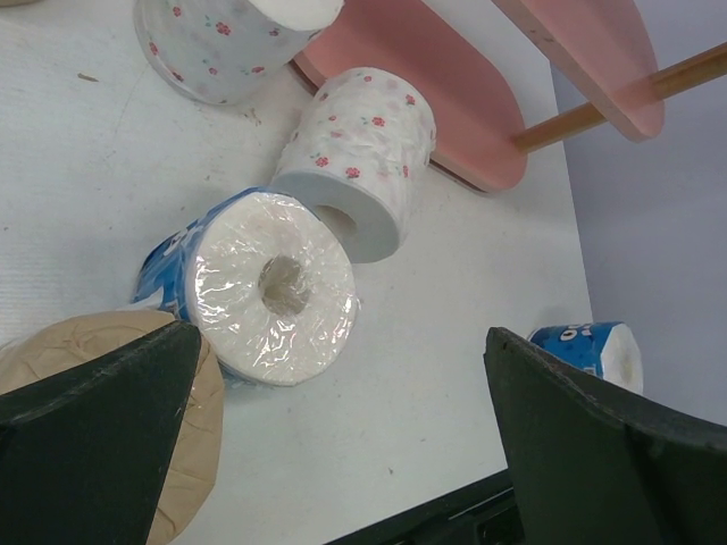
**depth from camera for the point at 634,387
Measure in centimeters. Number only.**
57.5

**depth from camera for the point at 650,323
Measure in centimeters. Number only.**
75.2

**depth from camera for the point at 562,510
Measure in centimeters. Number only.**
9.3

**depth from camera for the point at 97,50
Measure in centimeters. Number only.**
33.4

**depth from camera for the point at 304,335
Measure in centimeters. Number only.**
27.9

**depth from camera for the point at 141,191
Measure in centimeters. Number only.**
33.7

